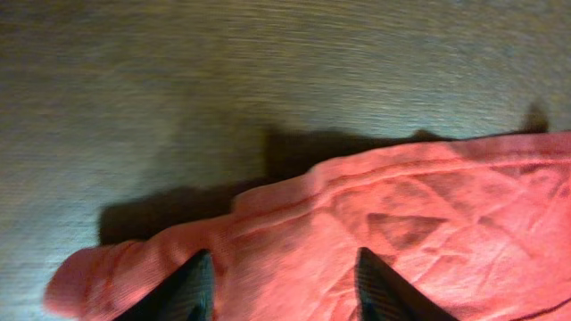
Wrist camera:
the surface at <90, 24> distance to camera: 10.0 cm
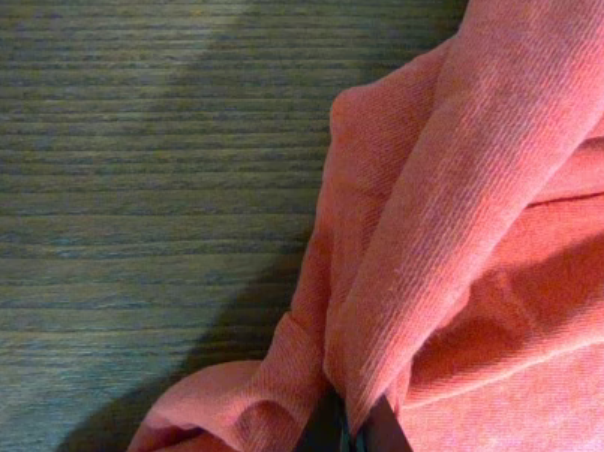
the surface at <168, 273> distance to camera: 13.4 cm
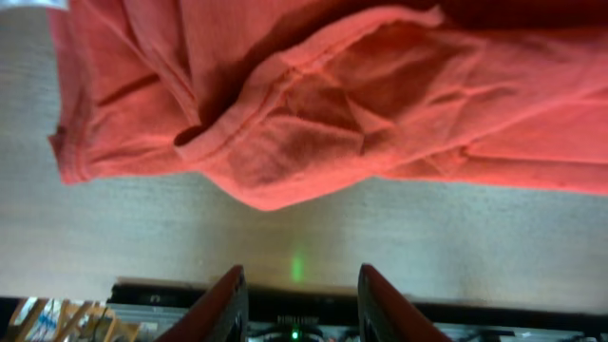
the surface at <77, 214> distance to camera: 23.0 cm
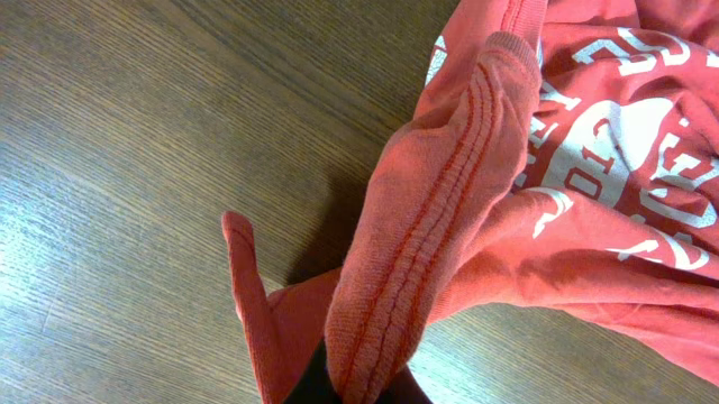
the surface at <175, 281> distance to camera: 21.8 cm
